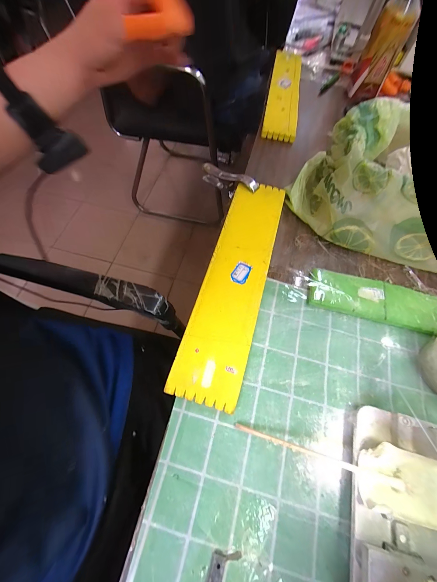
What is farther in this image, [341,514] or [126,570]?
[341,514]

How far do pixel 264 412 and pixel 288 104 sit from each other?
0.602m

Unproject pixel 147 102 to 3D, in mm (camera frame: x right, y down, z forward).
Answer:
(-242, -644, 809)

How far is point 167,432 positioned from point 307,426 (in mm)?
153

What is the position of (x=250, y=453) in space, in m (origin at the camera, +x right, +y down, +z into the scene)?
(0.033, 0.170, 0.248)

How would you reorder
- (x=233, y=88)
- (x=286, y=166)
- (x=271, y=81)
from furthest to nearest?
1. (x=233, y=88)
2. (x=271, y=81)
3. (x=286, y=166)

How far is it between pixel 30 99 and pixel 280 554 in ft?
1.849

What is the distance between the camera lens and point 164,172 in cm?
147.3

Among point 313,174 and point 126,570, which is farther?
point 313,174

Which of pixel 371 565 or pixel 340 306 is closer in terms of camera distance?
pixel 371 565

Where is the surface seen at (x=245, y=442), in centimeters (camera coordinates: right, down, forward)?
(2.8, 16.0, 25.2)

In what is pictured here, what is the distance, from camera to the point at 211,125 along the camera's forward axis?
0.849 metres

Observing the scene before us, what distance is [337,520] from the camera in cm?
22.9

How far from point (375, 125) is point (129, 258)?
3.690 ft

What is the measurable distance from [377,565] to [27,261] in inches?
21.43

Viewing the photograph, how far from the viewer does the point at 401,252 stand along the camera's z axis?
341 mm

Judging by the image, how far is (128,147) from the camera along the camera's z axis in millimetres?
1166

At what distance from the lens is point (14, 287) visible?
607 millimetres

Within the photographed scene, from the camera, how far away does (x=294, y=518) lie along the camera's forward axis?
228mm

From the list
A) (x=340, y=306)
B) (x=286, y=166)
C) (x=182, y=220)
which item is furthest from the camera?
(x=182, y=220)

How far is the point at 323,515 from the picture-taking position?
0.754 feet

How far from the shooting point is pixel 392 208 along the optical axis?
0.318 m

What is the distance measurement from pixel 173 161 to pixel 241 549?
5.236 feet
